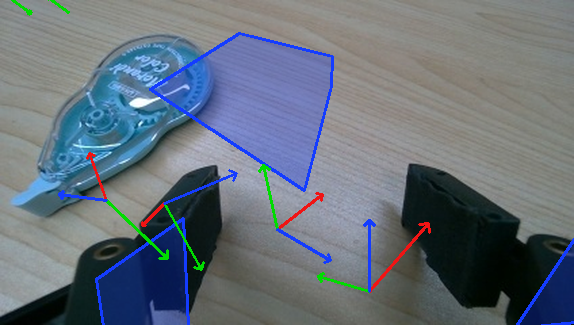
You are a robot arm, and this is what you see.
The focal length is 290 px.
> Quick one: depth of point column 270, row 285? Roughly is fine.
around 10 cm
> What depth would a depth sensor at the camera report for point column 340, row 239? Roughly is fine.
around 10 cm
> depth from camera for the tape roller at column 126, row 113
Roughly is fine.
around 12 cm
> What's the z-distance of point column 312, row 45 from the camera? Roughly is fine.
around 16 cm
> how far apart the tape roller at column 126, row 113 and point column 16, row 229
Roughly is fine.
around 6 cm
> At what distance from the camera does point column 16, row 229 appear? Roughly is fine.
around 10 cm
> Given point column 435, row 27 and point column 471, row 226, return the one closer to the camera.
point column 471, row 226
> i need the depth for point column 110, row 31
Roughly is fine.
around 16 cm
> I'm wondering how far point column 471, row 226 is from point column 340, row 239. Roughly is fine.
around 5 cm
